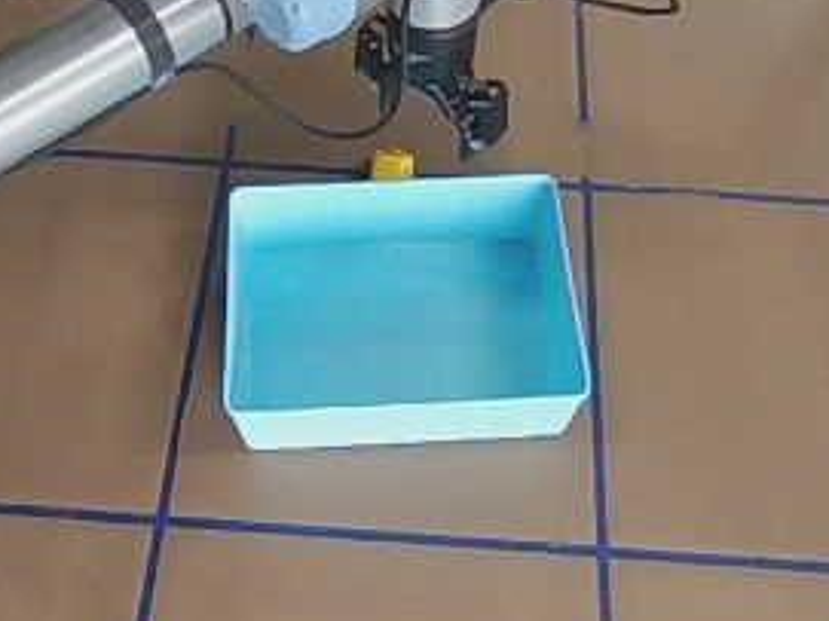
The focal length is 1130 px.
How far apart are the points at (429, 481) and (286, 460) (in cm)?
13.6
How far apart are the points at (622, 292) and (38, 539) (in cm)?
61.2
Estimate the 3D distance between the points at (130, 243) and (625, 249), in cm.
52.3
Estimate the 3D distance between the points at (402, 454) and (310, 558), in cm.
12.8
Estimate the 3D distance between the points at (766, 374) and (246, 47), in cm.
69.1
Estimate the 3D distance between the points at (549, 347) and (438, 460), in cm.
16.1
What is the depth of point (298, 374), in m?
1.100
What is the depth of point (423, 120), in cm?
129.3
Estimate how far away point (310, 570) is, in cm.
99.8
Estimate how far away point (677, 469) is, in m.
1.053
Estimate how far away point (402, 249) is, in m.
1.186
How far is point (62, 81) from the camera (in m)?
0.799
